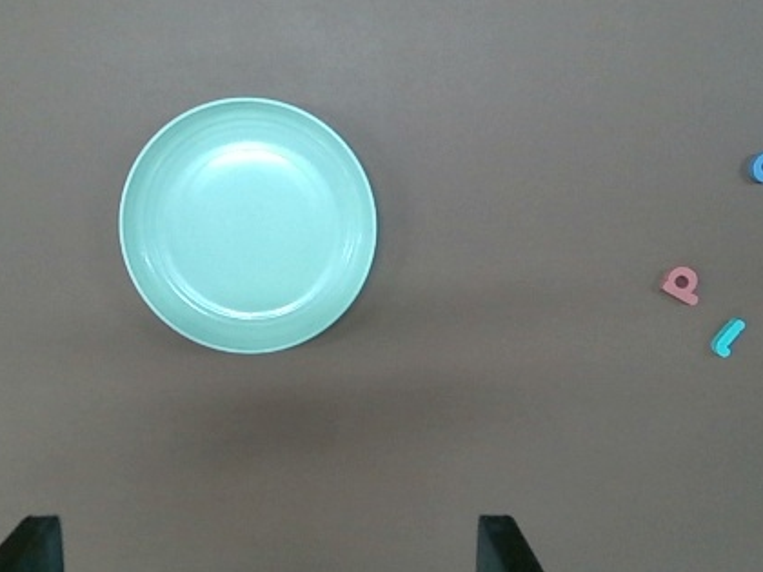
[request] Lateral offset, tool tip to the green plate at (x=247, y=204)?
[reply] Probably 44 millimeters left.
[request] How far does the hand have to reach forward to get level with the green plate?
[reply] Looks like 401 millimeters.
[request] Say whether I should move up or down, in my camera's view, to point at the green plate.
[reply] Go up to aim at the green plate.
